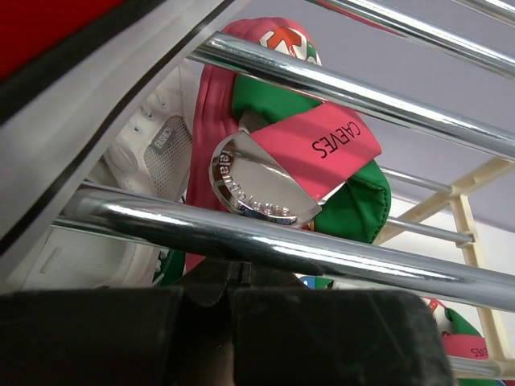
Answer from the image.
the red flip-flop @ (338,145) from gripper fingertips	0.059 metres.
